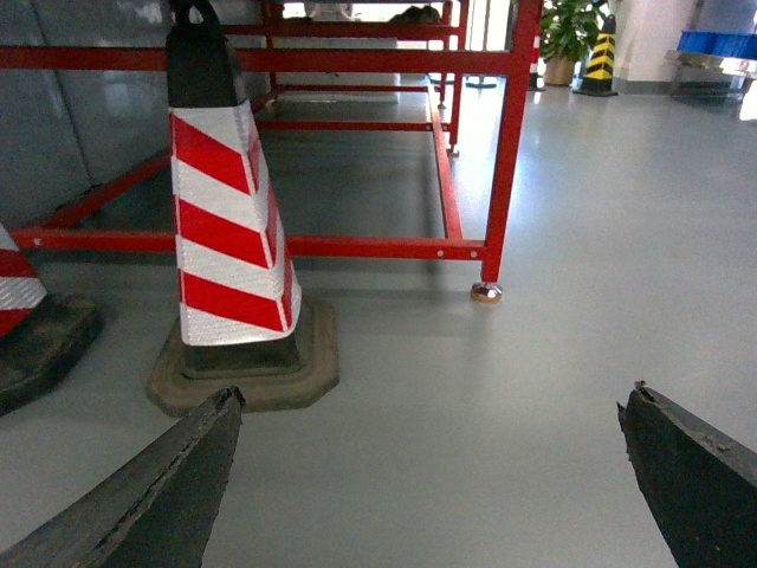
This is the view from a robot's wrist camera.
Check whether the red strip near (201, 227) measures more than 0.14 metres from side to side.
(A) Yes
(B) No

(B) No

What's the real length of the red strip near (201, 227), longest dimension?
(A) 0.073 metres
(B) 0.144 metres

(B) 0.144 metres

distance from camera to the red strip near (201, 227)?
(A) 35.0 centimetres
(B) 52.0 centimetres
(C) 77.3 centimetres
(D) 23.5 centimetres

(C) 77.3 centimetres

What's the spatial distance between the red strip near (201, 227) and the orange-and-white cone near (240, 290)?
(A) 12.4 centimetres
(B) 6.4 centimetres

(A) 12.4 centimetres

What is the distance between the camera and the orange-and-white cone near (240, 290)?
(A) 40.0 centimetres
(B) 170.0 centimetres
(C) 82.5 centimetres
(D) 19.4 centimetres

(C) 82.5 centimetres

